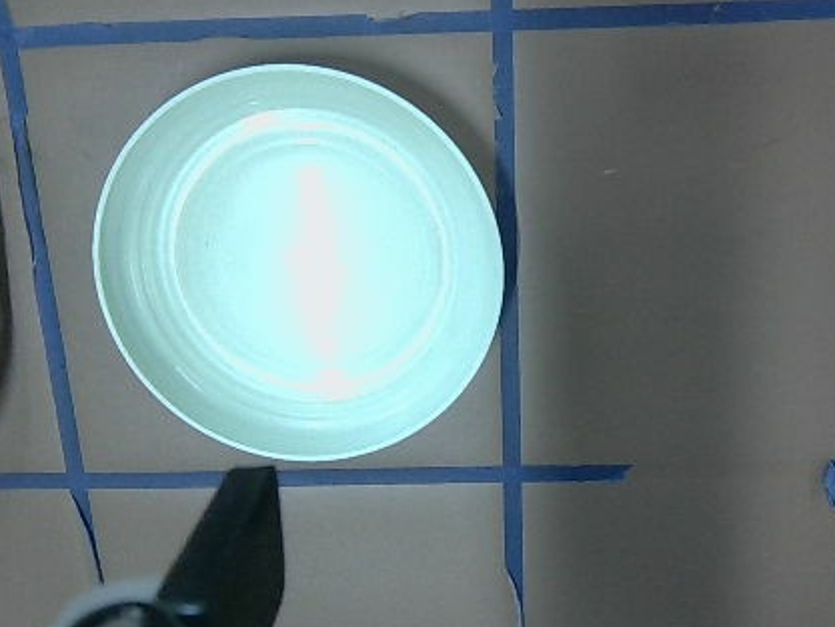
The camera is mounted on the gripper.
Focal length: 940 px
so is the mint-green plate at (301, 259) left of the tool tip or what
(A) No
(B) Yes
B
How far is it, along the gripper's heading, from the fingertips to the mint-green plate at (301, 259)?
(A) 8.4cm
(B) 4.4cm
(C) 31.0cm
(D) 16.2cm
C
